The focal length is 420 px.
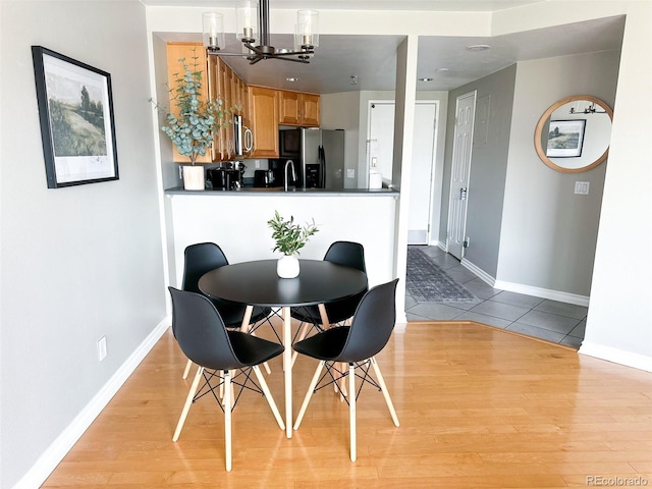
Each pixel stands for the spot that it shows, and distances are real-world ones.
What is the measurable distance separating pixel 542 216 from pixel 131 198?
374 cm

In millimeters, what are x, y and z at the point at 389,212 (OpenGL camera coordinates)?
(551, 278, -3648)

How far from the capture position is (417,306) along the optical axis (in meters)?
4.09

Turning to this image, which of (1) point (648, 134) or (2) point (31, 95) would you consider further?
(1) point (648, 134)

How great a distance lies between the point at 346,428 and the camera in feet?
7.29

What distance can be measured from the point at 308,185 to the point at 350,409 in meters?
4.30

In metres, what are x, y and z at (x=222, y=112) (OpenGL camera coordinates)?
(-0.80, 1.02, -3.25)

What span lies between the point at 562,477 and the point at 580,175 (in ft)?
9.79

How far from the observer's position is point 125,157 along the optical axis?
2744 millimetres

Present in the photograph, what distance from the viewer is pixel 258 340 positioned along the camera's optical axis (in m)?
2.20

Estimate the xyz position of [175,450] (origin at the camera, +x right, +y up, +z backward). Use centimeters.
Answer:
(-73, -100, -204)

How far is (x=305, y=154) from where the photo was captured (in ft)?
18.8

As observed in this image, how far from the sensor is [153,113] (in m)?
3.20

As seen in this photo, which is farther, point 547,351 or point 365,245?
point 365,245

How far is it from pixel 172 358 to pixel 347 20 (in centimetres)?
277

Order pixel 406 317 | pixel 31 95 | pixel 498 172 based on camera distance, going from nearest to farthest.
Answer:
pixel 31 95 → pixel 406 317 → pixel 498 172

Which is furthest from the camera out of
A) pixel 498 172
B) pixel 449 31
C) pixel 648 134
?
pixel 498 172

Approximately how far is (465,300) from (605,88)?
7.46ft

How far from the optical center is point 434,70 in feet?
15.0

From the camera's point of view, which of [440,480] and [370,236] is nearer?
[440,480]

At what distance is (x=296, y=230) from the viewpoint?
7.69 ft

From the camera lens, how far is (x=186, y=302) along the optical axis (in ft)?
5.98

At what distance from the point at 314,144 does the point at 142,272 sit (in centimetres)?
340
